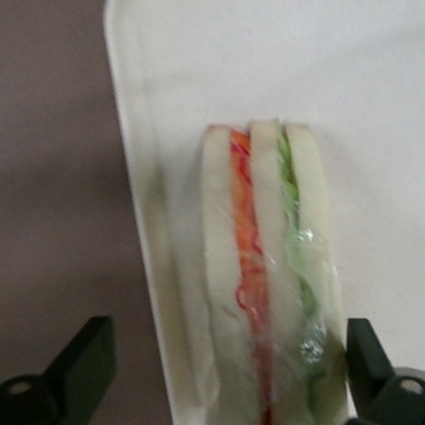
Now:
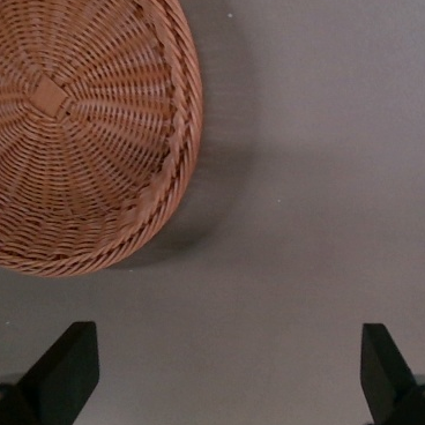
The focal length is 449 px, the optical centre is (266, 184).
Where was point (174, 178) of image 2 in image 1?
out of view
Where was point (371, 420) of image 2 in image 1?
on the gripper
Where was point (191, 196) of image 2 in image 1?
out of view
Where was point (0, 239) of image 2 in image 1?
out of view
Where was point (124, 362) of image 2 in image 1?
out of view
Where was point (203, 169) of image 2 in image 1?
out of view
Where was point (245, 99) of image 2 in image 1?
out of view
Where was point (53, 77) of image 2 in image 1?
out of view
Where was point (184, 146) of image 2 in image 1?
out of view
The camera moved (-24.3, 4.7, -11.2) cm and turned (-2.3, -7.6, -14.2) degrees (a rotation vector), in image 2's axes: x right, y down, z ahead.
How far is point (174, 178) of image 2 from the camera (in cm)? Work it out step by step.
In image 1: out of view, so can't triangulate
Depth ≈ 34.0 cm
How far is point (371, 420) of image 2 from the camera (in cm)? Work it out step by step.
In image 1: it moves with the camera, so can't triangulate
Depth ≈ 41.9 cm
